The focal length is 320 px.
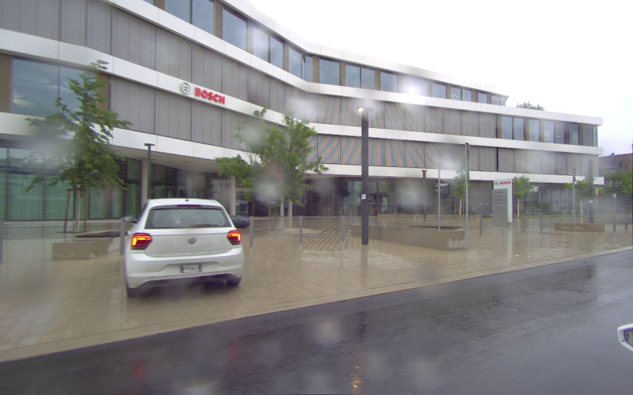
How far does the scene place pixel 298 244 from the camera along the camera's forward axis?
35.2 feet

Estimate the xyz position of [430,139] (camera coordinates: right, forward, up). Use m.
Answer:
(13.60, 39.48, 7.02)

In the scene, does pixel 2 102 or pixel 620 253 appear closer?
pixel 620 253

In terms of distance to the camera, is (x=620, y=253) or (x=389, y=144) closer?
(x=620, y=253)

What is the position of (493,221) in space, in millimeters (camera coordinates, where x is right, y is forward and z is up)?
(11546, 21481, -1349)

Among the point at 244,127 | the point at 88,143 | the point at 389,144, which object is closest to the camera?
the point at 88,143

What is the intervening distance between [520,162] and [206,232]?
48.7 m

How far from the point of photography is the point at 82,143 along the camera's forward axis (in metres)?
13.4

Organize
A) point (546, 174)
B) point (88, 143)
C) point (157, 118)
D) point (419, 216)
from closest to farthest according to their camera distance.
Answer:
point (88, 143), point (157, 118), point (419, 216), point (546, 174)

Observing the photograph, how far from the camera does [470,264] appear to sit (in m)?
7.39

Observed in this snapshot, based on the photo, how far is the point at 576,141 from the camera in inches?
1854

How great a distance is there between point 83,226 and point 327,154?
2498 centimetres

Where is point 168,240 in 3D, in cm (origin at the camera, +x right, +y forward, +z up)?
(-212, 458, -55)

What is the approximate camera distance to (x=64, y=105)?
13525 mm

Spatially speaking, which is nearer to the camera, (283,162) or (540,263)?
(540,263)

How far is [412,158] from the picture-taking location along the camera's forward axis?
38.8m

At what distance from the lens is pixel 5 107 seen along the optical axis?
17336 millimetres

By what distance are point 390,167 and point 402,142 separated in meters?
3.48

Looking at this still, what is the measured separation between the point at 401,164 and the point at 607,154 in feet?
211

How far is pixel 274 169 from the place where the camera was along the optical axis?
15783 mm

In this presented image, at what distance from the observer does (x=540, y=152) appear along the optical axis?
147 ft

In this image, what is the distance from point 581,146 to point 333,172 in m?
38.0

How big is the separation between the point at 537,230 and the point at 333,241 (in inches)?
512
